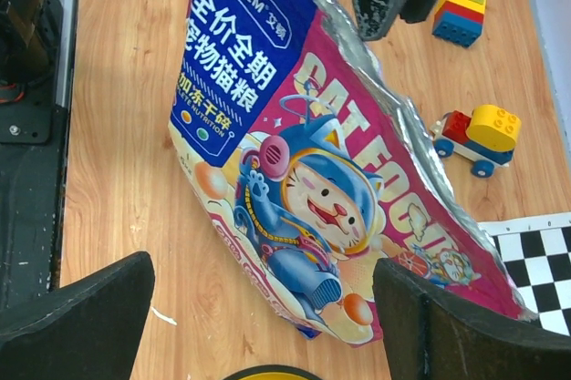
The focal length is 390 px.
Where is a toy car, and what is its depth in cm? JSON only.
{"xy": [478, 136], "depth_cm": 50.0}
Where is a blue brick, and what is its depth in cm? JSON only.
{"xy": [456, 29], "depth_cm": 58.0}
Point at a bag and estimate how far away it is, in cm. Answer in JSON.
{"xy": [311, 164], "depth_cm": 26.4}
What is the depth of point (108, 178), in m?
0.46
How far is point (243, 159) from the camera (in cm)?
31.7
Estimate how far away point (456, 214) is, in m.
0.19
